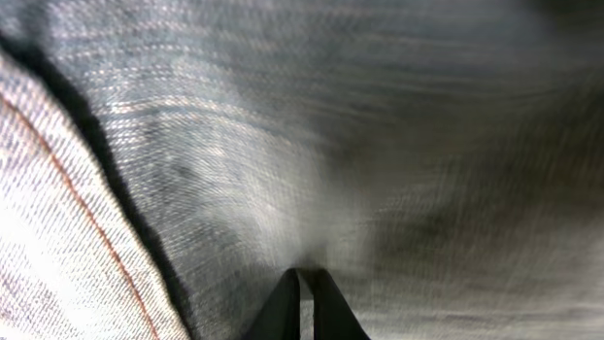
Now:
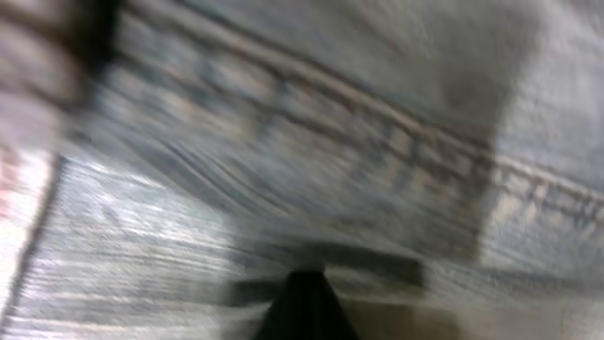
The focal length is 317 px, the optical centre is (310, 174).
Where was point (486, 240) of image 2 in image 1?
out of view
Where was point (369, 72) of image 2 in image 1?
out of view
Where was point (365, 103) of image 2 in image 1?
out of view
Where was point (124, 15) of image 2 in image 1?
out of view
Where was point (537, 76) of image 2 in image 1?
out of view
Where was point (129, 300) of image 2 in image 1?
out of view
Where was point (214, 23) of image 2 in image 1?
out of view
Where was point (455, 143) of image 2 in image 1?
out of view
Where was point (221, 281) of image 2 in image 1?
out of view
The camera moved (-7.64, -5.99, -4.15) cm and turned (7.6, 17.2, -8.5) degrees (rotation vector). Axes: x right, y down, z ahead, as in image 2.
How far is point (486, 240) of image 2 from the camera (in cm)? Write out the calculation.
Match in image 1: out of view, so can't triangulate
Estimated depth ≈ 10.7 cm
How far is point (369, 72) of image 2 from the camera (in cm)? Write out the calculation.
Match in image 1: out of view, so can't triangulate
Estimated depth ≈ 8.2 cm
